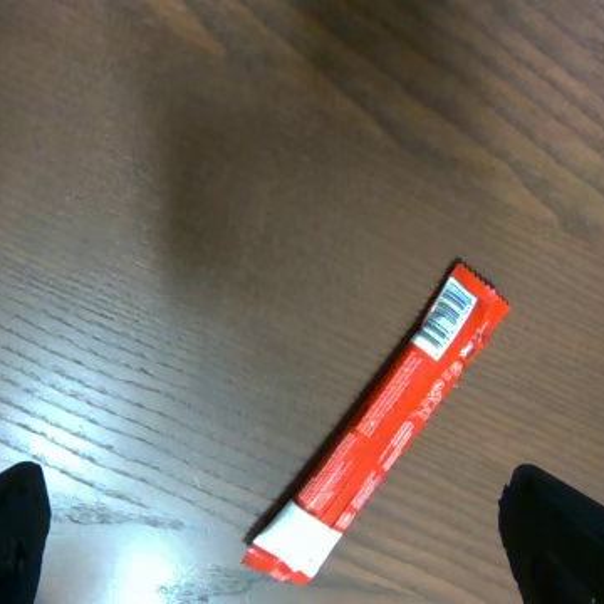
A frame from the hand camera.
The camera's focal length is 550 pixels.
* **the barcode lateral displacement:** Right: 8 cm
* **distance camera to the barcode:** 23 cm
